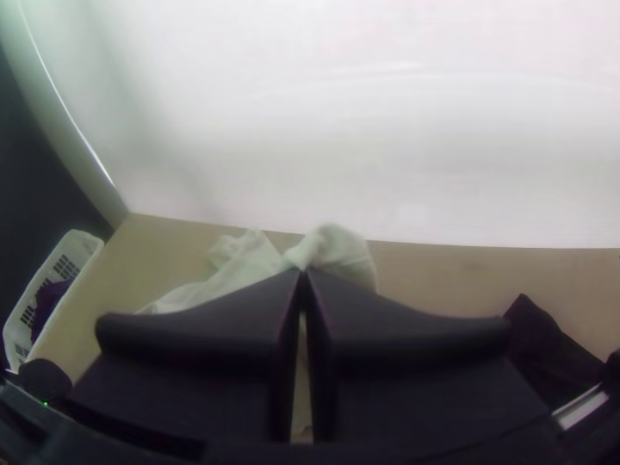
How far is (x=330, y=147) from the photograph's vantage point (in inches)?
20.49

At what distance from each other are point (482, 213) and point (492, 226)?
0.04 meters

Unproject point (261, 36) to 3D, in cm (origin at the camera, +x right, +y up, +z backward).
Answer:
(-7.8, 31.0, -39.2)

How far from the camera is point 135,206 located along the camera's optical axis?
1094mm

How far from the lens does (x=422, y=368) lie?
40 millimetres

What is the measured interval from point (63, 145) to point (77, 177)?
0.24m

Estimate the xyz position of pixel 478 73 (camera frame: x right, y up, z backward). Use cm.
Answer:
(23.7, 21.3, -31.8)

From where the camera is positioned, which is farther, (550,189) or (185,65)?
(185,65)

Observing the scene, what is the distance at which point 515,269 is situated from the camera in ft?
1.20

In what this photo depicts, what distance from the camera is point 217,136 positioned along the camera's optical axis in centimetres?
60.6

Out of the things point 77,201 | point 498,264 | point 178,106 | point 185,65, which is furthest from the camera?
point 77,201

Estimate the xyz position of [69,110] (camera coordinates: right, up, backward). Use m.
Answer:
(-0.935, 0.436, -0.785)

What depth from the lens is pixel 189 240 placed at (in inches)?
24.72

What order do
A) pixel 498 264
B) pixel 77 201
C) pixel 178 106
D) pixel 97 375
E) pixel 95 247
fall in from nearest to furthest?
pixel 97 375 → pixel 498 264 → pixel 178 106 → pixel 95 247 → pixel 77 201

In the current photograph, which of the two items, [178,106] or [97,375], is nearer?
[97,375]

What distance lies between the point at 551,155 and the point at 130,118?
97.5 cm

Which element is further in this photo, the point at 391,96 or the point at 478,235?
the point at 478,235

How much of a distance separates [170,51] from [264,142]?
28.2 centimetres

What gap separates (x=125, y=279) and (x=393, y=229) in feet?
2.05

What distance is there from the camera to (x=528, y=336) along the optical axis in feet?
0.86

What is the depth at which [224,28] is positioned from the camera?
397mm

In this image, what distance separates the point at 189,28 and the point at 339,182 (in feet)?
1.38

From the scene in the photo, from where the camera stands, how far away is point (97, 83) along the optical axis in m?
0.61
